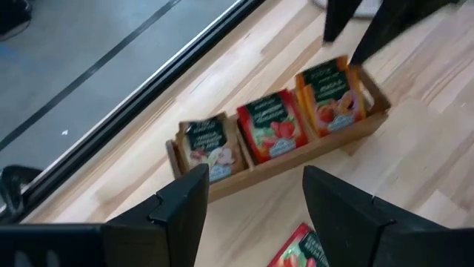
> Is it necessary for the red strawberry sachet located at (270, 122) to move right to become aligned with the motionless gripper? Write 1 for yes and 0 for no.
0
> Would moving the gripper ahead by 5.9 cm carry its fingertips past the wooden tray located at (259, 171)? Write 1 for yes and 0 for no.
0
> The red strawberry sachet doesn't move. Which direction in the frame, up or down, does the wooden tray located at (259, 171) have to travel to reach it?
up
